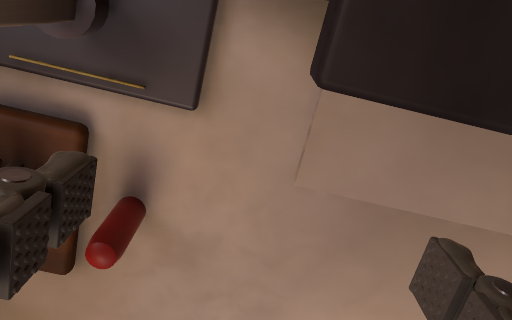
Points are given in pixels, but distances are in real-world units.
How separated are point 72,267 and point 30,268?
0.952 feet

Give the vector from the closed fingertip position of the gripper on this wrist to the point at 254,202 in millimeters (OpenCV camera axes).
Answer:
(-3, 14, 212)

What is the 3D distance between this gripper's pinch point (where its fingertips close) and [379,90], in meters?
0.077

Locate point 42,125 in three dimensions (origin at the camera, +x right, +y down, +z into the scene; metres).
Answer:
(-0.162, -0.026, 0.321)

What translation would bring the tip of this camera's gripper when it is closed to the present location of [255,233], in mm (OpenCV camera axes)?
(-2, 42, 223)

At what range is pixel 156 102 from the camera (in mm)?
323

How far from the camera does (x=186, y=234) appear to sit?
37.2cm

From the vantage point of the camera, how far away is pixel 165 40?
30.5 cm

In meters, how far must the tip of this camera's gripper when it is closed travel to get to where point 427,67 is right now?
0.094

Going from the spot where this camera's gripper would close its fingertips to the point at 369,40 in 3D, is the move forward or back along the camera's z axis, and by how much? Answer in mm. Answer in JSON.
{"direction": "forward", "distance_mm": 21}

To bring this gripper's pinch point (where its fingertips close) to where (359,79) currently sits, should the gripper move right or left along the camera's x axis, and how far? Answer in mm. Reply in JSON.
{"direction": "right", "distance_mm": 41}

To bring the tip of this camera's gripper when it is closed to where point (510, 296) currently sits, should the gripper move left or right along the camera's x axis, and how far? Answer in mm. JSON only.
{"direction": "right", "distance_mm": 70}

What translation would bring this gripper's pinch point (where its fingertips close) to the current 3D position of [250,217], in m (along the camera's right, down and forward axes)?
(-0.006, 0.027, 0.217)

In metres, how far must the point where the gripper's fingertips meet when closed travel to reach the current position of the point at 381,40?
0.088

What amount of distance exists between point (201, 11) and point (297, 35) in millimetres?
72

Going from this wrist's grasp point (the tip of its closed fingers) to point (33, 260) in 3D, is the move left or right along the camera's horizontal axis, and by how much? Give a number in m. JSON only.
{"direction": "left", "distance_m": 0.060}

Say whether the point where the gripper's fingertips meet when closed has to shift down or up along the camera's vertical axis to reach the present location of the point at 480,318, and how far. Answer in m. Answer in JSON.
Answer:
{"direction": "down", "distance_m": 0.020}

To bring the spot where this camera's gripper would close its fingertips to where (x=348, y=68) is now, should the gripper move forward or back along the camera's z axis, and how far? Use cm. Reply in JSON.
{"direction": "forward", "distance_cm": 2.5}

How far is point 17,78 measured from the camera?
328mm

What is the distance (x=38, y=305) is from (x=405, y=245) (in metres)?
0.344
